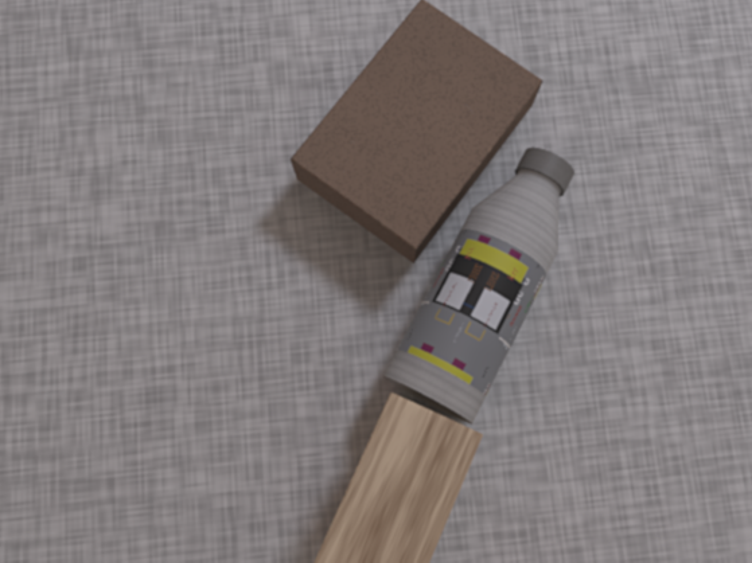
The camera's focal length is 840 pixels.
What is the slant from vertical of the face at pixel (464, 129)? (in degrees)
90°.
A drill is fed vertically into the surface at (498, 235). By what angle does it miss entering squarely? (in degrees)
15°.
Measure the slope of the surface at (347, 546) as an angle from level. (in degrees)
0°.
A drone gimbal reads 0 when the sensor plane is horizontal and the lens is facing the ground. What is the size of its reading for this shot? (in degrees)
11°.
